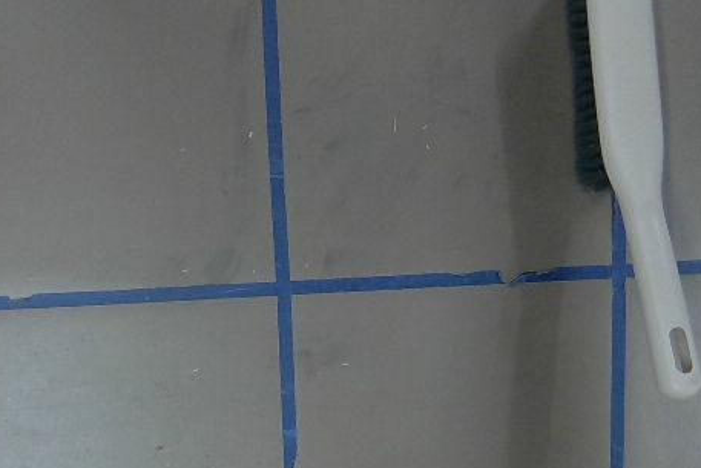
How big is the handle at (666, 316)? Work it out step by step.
Physical size ≈ 12.5 cm
Opposite edges: (639, 196), (684, 397)
Apparent size = √((684 - 639)² + (397 - 196)²) = 206 px
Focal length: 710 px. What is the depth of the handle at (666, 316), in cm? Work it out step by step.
Depth = focal length · physical size / apparent size = 710 · 12.5 / 206 = 43.1 cm
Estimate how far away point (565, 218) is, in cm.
49.7
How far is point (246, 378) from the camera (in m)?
0.503
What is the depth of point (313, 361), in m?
0.503
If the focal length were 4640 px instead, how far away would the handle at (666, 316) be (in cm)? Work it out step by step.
Depth = focal length · physical size / apparent size = 4640 · 12.5 / 206 = 281.6 cm
